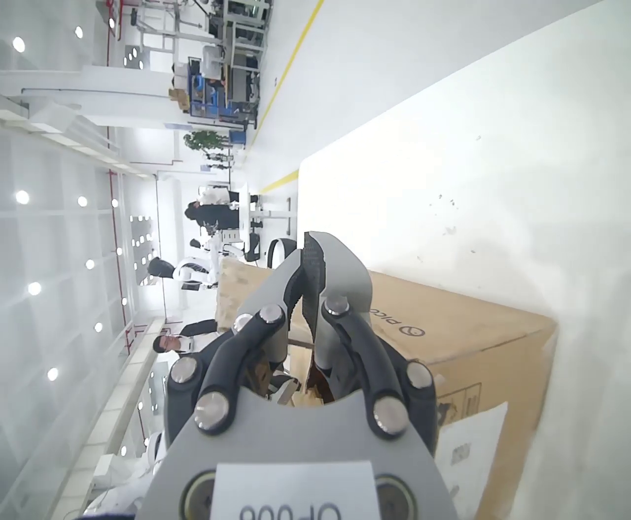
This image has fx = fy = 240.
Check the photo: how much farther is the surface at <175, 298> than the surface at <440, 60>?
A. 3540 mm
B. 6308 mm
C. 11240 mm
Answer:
B. 6308 mm
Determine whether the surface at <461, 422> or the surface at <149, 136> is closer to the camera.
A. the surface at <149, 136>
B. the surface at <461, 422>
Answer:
B. the surface at <461, 422>
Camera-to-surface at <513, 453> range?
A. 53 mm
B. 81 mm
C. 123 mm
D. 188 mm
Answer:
D. 188 mm
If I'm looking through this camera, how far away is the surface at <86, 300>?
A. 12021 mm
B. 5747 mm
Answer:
B. 5747 mm
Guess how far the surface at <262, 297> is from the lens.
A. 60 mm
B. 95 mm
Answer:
B. 95 mm
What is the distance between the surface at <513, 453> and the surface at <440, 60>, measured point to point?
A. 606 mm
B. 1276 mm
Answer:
B. 1276 mm
